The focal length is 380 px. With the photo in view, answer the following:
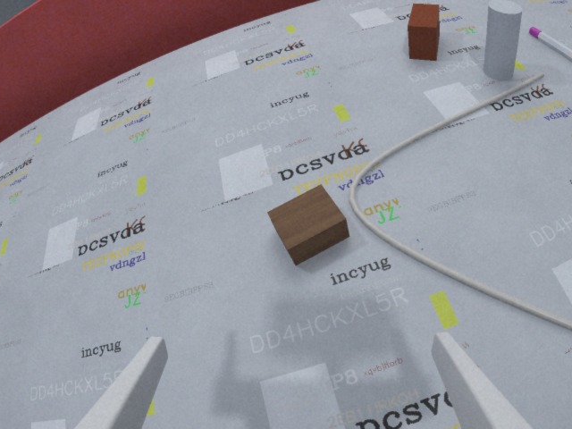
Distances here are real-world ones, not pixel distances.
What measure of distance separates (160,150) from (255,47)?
174 millimetres

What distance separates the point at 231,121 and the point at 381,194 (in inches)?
6.32

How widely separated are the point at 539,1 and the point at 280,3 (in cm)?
37.2

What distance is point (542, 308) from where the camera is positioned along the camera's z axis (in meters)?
0.177

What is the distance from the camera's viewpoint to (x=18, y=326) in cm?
26.2

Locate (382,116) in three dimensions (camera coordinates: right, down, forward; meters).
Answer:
(0.078, -0.080, 0.296)

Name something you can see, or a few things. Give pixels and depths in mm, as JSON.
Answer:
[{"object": "block", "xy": [309, 224], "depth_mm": 227}, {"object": "cylinder", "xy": [501, 38], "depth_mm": 258}]

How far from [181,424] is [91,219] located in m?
0.203

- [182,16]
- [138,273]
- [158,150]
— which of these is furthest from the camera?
[182,16]

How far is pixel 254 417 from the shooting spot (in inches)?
7.33

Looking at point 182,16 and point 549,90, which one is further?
point 182,16

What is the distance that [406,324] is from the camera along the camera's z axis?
19.7 cm

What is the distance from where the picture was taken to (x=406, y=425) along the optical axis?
0.165m

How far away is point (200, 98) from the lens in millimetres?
377

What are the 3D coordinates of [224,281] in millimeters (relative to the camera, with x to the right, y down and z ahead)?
(-40, 44, 242)

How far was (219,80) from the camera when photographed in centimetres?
38.9

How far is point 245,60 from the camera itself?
402 millimetres

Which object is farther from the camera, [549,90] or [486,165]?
[549,90]
